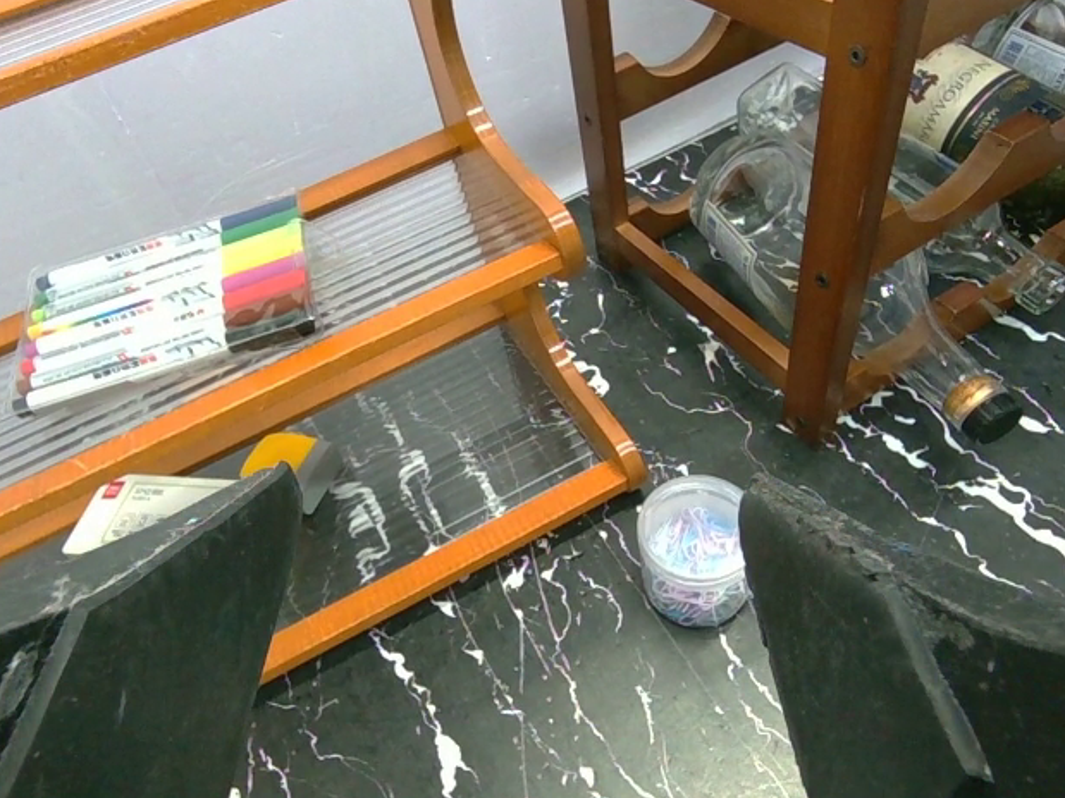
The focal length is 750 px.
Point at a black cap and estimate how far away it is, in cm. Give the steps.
Pixel: (991, 420)
Opposite edges: (972, 440), (1014, 397)
Apparent size = √((1014 - 972)² + (440 - 397)²) = 60 px
True size ≈ 2.9 cm
Depth = focal length · true size / apparent size = 750 · 2.9 / 60 = 36.2 cm
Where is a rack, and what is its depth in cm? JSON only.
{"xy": [869, 23], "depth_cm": 25.8}
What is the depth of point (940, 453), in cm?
42.0
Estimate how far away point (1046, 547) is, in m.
0.375
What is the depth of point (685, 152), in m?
0.646
